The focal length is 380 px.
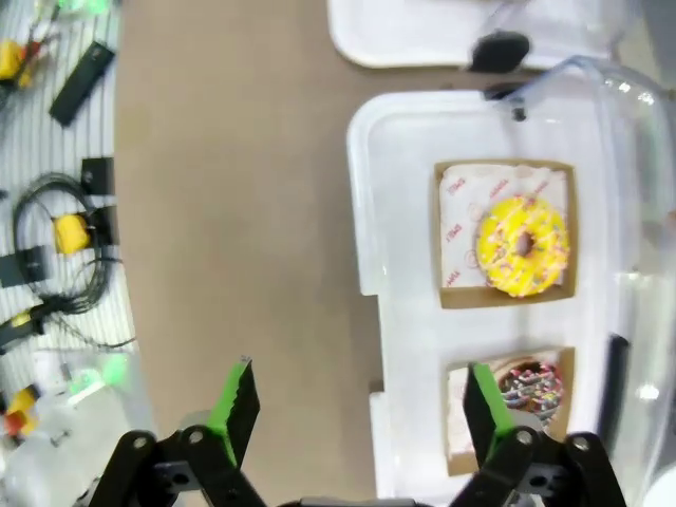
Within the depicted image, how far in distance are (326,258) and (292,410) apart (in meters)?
0.17

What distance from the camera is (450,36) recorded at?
32.0 cm

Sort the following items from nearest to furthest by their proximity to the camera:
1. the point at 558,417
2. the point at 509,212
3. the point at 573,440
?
the point at 573,440 → the point at 509,212 → the point at 558,417

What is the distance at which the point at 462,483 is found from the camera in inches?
15.06

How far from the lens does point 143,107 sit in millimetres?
351

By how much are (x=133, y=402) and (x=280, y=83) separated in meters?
0.53

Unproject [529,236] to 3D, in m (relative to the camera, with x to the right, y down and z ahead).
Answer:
(0.178, -0.025, 0.326)

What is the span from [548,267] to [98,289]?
60.5 cm

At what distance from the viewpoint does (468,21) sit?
318mm

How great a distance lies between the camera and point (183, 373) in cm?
38.4

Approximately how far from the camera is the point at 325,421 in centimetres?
38.7

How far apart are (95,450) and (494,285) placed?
22.50 inches

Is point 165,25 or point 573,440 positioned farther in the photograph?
point 165,25

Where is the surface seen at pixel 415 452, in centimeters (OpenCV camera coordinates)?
(8.4, 20.9, 38.0)

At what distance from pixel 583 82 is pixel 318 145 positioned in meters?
0.29

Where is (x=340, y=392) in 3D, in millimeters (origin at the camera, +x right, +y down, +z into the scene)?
(2, 135, 382)

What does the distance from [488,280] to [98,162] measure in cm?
55.7

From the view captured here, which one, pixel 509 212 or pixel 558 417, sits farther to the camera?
pixel 558 417

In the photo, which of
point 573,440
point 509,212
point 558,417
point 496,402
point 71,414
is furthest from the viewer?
point 71,414

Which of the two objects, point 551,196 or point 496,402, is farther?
point 551,196

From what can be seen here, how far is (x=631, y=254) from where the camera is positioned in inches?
13.22

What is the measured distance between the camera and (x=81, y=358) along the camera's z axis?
0.53m

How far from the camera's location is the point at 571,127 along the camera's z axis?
0.33 m
